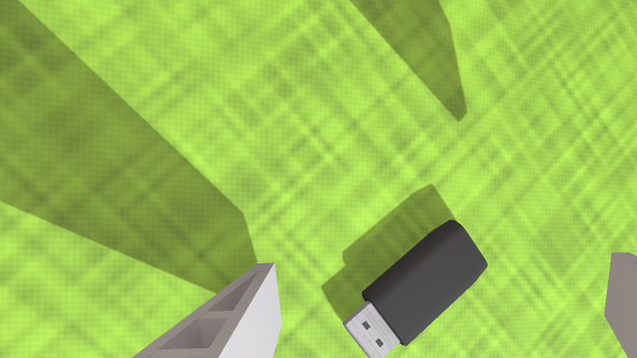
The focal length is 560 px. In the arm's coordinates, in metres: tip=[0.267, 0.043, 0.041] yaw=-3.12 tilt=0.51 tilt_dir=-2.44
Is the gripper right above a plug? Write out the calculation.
Plug: pixel (416, 290)
Spot straight below the gripper: (418, 281)
Offset right in the picture ≈ -0.001 m
Offset up in the picture ≈ -0.002 m
Picture right, in the arm's axes = (cos(yaw), sin(yaw)) = (cos(-3.12), sin(-3.12)) = (-1.000, -0.022)
Picture up, in the arm's axes = (-sin(yaw), cos(yaw)) = (0.022, -1.000)
Move = offset right × picture right + offset up × picture up = -0.001 × (-1.000, -0.022) + (-0.002) × (0.022, -1.000) = (0.001, 0.002) m
New position = tip + move = (0.267, 0.043) + (0.001, 0.002) = (0.268, 0.045) m
Distance to move = √(0.001² + 0.002²) = 0.002 m
Lined up (within 0.02 m)? 0.002 < 0.02, so yes
